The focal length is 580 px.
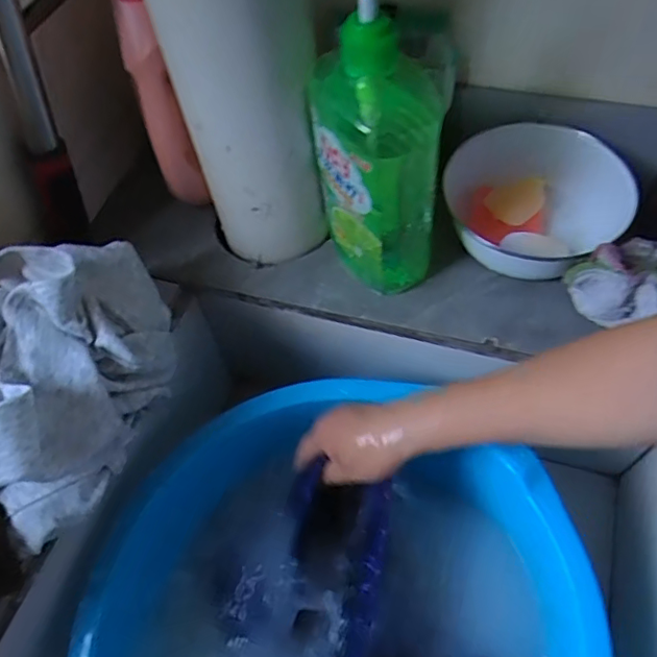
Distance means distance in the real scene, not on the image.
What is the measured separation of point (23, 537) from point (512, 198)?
1.530ft

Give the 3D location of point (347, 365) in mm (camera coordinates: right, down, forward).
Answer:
(20, 37, 593)

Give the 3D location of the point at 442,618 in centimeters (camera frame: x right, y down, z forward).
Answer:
(9.4, 23.7, 48.3)

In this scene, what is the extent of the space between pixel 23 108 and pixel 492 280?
40.0 centimetres

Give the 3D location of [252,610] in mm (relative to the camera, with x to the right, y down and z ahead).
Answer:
(-62, 232, 494)

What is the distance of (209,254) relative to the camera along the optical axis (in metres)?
0.553

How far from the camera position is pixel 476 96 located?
535mm

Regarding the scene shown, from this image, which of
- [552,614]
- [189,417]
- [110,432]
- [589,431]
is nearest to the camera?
[589,431]

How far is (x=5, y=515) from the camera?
392mm

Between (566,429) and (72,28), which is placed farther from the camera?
(72,28)

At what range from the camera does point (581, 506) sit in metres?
0.592

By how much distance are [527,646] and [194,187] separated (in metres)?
0.474

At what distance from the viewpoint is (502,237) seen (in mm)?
524

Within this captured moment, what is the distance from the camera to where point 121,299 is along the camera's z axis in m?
0.447

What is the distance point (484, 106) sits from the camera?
54.3cm

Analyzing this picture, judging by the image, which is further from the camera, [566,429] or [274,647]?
[274,647]

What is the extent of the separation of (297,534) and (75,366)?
0.237m

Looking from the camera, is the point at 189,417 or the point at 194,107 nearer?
the point at 194,107

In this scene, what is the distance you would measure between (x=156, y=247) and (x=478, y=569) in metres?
0.417

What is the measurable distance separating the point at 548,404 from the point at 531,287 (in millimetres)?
153

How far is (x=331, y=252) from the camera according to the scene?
21.45 inches

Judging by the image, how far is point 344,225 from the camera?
0.472 meters

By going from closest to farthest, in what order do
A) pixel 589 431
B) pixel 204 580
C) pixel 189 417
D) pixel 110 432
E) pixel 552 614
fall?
1. pixel 589 431
2. pixel 110 432
3. pixel 552 614
4. pixel 204 580
5. pixel 189 417
